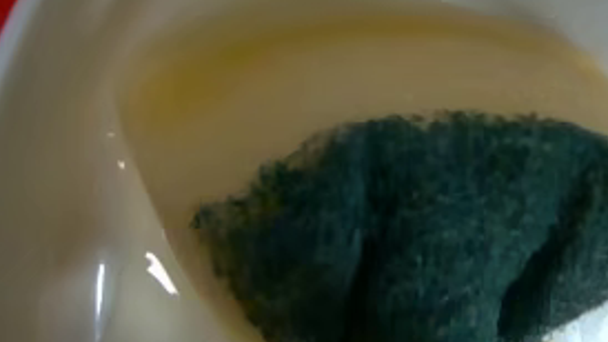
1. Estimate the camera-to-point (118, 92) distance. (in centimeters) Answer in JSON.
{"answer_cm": 8.7}
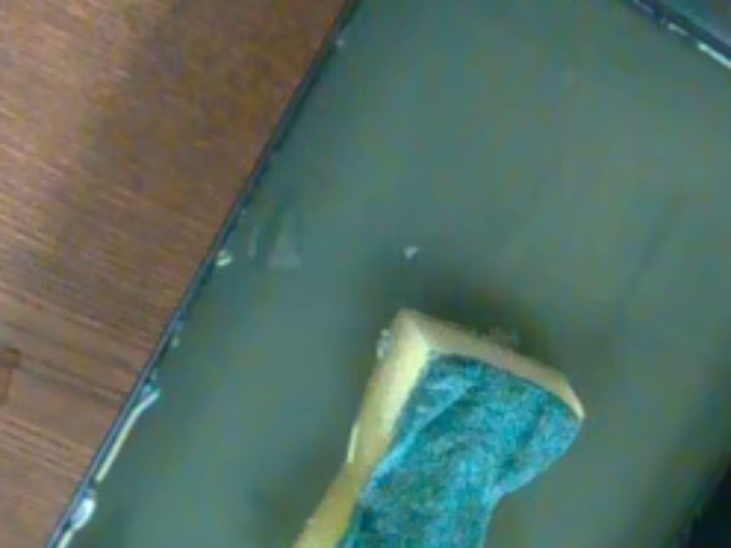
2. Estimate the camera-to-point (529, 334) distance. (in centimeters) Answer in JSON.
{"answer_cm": 29.1}
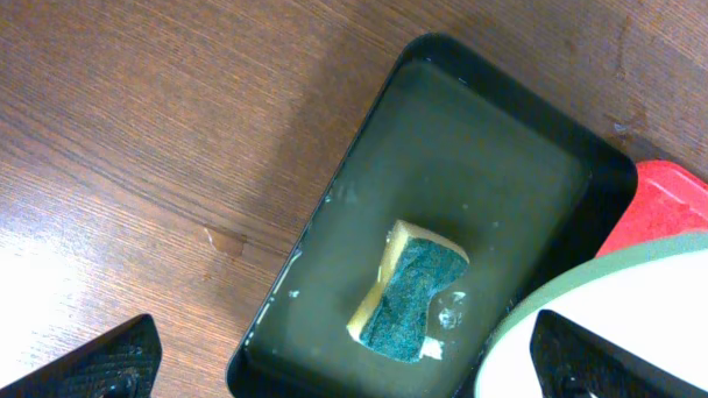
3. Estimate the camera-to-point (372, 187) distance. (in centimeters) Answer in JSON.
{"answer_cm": 27.3}
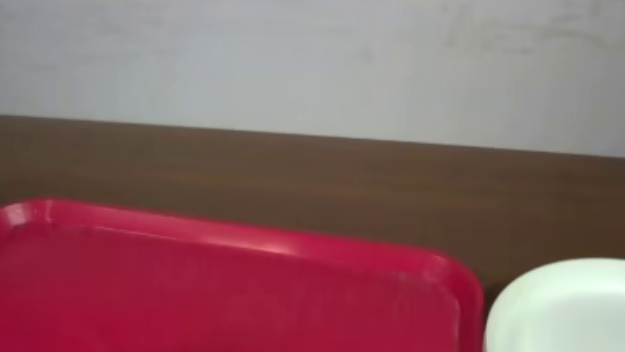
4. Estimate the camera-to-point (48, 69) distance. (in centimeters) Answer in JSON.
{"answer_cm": 68.3}
